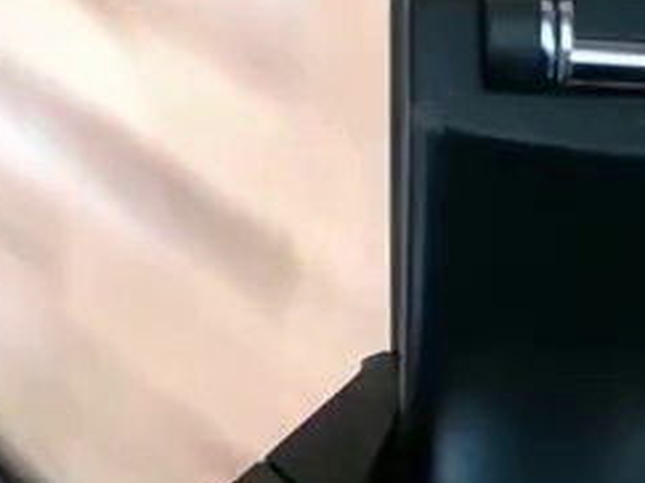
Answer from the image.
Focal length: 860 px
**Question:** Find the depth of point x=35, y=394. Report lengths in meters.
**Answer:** 0.422 m, roughly.

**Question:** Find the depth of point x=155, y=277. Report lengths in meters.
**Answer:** 0.344 m, roughly.

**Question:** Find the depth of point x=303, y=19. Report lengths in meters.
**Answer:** 0.267 m, roughly.

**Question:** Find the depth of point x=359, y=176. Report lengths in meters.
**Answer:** 0.269 m, roughly.

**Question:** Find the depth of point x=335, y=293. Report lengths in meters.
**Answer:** 0.288 m, roughly.

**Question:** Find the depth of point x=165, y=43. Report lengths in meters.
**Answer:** 0.306 m, roughly.

